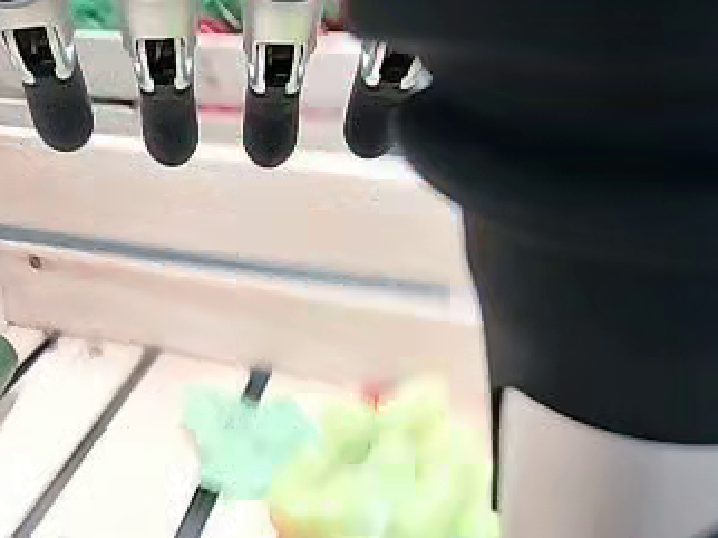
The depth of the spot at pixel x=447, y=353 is three hundred ninety-five millimetres.
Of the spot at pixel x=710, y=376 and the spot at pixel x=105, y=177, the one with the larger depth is the spot at pixel x=105, y=177.
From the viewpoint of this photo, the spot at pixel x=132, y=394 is three hundred seventy-one millimetres away.
